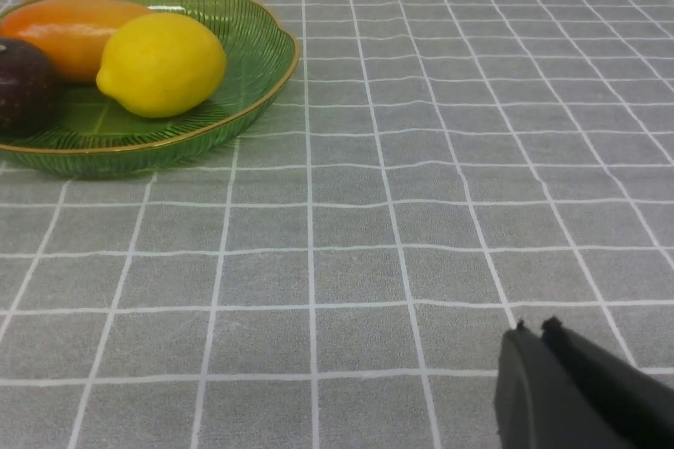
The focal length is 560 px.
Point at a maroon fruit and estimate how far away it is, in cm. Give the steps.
Pixel: (5, 75)
Edge pixels: (6, 38), (6, 134)
Size in the image = 134 − 38 = 96 px
True size ≈ 6.0 cm
Distance = focal length × true size ÷ size in the image = 560 × 6.0 ÷ 96 = 35.0 cm
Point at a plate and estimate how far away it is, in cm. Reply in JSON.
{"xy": [122, 150], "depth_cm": 30.8}
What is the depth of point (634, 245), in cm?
31.7
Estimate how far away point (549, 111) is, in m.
0.420
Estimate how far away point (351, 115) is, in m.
0.410
